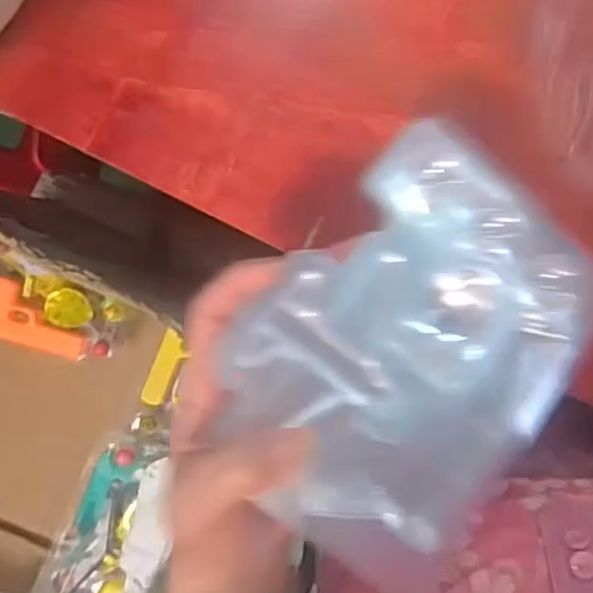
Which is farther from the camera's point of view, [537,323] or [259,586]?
[259,586]

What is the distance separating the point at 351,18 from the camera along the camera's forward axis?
34.5cm

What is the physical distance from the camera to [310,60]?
35.1cm

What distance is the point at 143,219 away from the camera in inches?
28.74

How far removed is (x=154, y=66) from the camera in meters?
0.368

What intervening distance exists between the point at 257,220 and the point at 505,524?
214 millimetres

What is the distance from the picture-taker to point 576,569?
11.02 inches

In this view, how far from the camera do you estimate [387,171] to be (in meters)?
0.262

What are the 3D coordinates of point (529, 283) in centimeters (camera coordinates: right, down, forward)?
(11.6, -0.7, 27.6)

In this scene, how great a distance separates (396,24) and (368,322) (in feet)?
0.649

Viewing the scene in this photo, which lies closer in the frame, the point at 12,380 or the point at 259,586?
the point at 259,586

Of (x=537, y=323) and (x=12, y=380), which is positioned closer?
(x=537, y=323)

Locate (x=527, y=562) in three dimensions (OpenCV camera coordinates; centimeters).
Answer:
(11.3, 12.5, 29.0)

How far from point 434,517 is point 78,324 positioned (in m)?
0.517

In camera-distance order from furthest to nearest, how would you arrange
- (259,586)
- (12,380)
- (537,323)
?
(12,380) → (259,586) → (537,323)

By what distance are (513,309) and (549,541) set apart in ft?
0.384

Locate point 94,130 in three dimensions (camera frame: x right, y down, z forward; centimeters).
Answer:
(-11.8, -10.4, 36.8)

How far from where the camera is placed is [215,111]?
1.175 ft

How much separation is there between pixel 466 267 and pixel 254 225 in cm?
14.0

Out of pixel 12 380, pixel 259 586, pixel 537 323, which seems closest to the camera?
pixel 537 323

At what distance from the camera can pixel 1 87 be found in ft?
1.227

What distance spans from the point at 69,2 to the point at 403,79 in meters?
0.215

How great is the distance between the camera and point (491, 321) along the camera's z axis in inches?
10.68
